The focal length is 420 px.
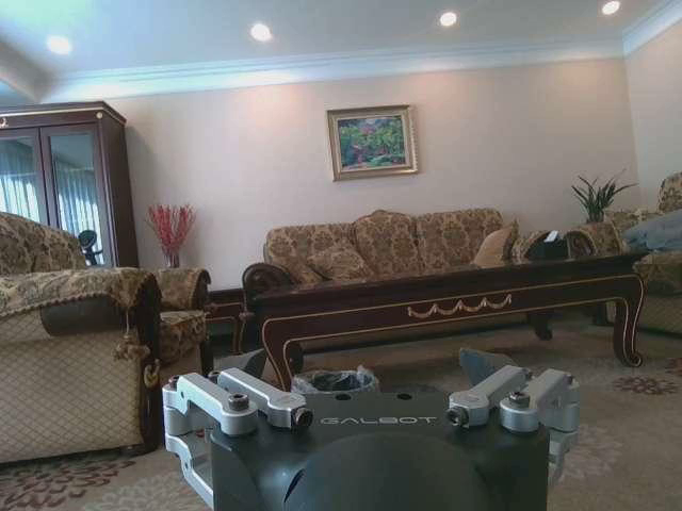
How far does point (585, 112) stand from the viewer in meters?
3.98

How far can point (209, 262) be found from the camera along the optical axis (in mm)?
3635

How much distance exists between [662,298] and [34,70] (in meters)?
4.78

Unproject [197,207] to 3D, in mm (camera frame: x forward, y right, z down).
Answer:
(3669, -1278, -479)

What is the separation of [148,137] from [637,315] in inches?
147.45

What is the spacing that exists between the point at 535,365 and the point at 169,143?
3.33m

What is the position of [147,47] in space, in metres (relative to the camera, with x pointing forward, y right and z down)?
(3.328, -1.570, -1.720)

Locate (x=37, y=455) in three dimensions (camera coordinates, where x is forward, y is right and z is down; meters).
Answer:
(1.395, -1.026, 0.650)

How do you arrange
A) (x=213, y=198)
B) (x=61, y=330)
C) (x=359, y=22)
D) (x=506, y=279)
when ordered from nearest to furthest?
1. (x=61, y=330)
2. (x=506, y=279)
3. (x=359, y=22)
4. (x=213, y=198)

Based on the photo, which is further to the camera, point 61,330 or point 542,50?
point 542,50

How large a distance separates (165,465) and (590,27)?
15.340 feet

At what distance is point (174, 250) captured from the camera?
137.20 inches

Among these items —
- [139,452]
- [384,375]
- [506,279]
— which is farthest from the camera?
[384,375]

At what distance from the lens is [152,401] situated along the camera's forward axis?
148.2 cm

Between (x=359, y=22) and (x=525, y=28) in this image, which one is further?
(x=525, y=28)

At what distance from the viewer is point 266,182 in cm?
372.5

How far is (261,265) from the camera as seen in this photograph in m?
2.81

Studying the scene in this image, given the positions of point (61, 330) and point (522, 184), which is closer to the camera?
point (61, 330)

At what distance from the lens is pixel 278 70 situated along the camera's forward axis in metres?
3.75

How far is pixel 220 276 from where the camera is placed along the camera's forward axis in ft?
12.03

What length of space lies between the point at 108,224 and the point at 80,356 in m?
2.10

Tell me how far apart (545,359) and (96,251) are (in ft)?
10.50

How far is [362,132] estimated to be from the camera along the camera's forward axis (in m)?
3.79
